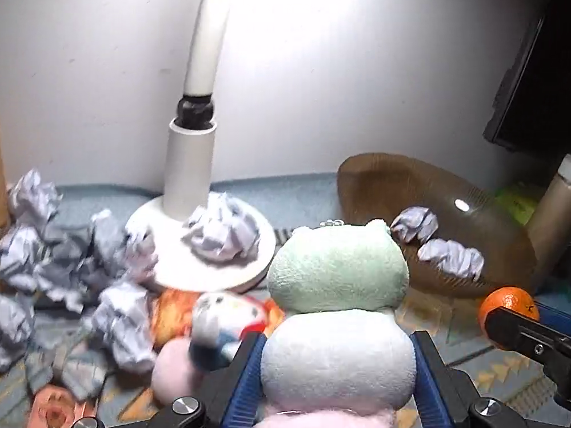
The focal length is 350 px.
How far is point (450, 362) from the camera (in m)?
0.32
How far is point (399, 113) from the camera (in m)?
0.47
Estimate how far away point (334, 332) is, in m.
0.11
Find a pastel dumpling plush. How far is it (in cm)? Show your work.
Position in the image: (333, 267)
Edges: (268, 276), (405, 262)
Span in pixels = √((405 - 268)² + (276 - 262)²) = 138 px
Actual span ≈ 5.4 cm
Distance from the camera = focal length · actual span / span in pixels = 350 · 5.4 / 138 = 13.7 cm
